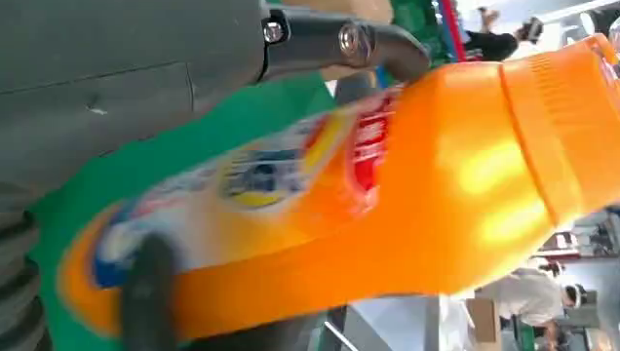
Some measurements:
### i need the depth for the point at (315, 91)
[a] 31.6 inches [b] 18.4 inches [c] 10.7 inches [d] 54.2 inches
a

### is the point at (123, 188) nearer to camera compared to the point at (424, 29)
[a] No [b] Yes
b

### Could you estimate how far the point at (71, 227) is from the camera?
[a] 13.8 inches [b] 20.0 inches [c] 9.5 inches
a

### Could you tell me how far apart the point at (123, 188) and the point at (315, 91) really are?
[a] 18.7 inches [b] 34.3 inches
a

